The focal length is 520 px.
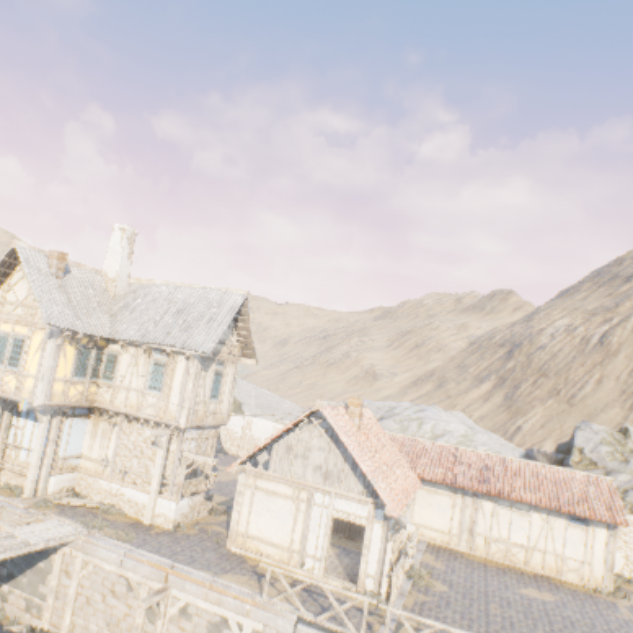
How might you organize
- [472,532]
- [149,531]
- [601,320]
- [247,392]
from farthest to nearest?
[601,320], [247,392], [472,532], [149,531]

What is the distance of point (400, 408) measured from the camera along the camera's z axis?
43944 millimetres

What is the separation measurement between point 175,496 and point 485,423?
52071 mm

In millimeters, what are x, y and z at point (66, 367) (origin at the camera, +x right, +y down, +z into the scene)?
(-10027, 2068, 19773)

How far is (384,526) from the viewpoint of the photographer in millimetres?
18085

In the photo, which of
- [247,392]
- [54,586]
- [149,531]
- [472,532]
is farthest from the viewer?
[247,392]

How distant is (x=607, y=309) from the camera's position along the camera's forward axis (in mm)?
78725

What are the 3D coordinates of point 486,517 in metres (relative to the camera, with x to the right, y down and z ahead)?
(7.78, 9.45, 25.77)

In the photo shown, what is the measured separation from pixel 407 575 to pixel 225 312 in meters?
12.3

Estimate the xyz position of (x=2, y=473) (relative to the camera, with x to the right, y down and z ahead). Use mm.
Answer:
(-13603, 6824, 21188)

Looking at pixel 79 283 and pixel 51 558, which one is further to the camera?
pixel 79 283

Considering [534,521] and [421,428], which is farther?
[421,428]

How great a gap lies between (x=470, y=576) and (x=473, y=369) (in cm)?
6362

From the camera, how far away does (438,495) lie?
26.5 m

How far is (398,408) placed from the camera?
144 ft

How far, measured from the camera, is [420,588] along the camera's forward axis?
64.9ft

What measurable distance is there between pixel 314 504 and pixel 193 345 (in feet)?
24.6

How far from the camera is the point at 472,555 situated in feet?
83.9

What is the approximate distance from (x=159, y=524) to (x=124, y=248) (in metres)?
12.4

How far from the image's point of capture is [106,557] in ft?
55.0

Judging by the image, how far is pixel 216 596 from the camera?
15552mm

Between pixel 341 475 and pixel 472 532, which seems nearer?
pixel 341 475

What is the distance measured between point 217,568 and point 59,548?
556 cm
